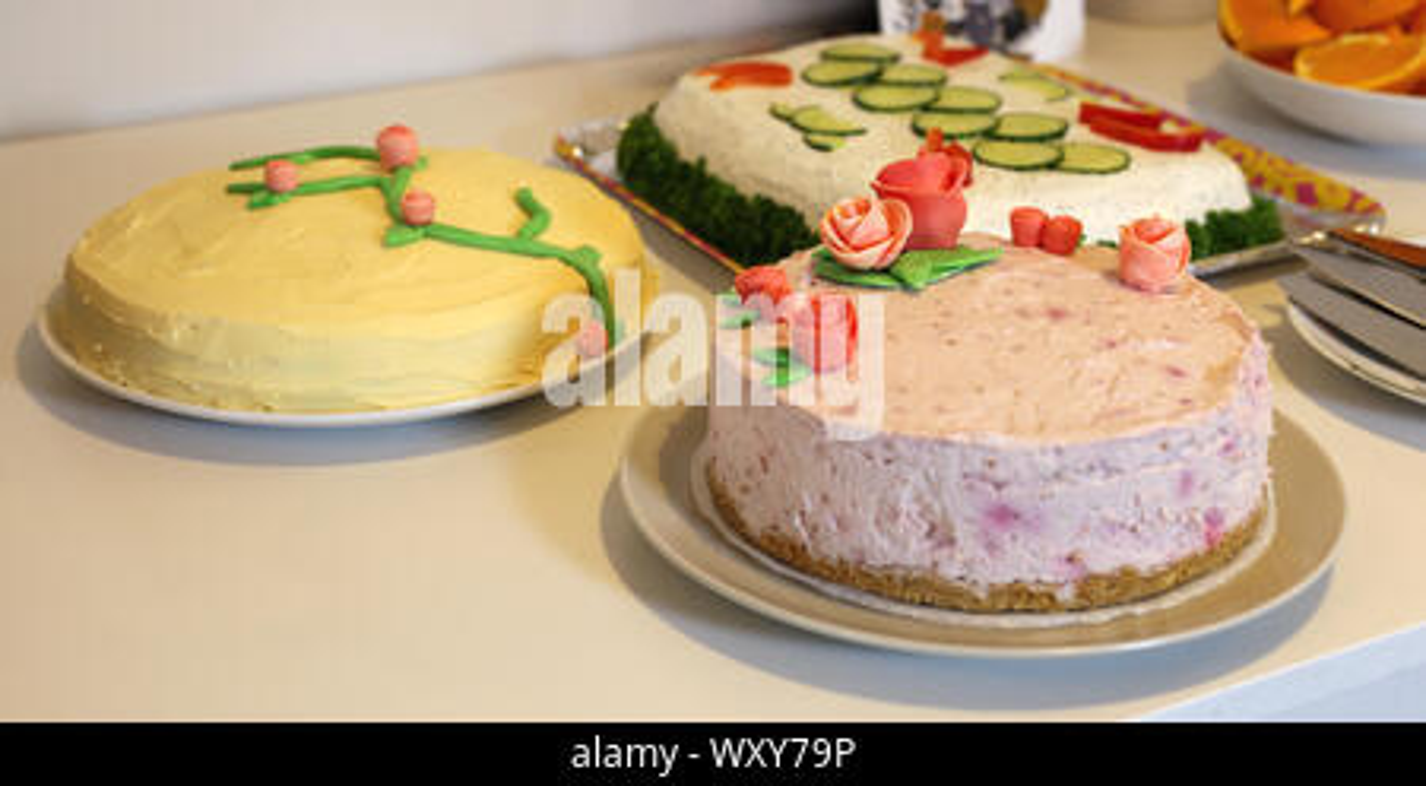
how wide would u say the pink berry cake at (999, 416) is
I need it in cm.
about 22.9 cm

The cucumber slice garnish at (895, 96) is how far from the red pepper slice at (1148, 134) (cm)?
about 15.7 cm

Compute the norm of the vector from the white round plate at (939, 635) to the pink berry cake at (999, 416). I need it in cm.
about 9.2 cm

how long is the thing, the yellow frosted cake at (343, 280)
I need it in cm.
about 28.5 cm

